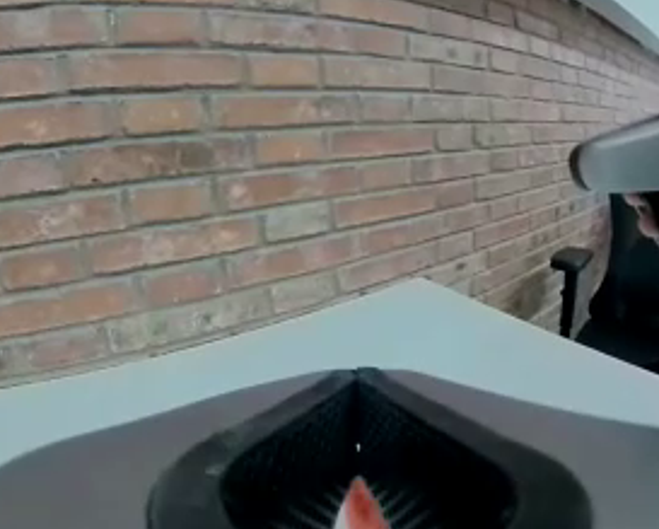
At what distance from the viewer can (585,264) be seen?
30.73 inches

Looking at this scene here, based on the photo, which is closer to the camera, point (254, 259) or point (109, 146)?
point (109, 146)

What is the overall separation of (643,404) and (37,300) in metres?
0.714

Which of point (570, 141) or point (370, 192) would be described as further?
point (570, 141)

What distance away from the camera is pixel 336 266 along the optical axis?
1.996 feet

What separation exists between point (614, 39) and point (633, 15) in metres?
0.228

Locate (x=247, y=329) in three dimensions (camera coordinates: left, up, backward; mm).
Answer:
(125, -101, -558)

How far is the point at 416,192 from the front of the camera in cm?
65.3

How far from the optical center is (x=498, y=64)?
26.79 inches

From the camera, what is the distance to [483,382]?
40.8 cm

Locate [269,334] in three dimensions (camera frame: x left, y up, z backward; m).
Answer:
(0.091, -0.106, -0.552)

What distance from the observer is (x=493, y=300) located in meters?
0.881

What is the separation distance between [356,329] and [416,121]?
378mm

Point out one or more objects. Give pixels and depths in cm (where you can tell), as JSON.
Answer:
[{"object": "brick wall", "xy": [73, 146], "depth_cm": 37.6}, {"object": "apple", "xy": [356, 510]}]

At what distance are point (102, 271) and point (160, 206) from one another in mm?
112

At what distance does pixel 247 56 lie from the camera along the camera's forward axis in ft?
1.452

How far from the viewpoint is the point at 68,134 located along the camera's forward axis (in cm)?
36.8
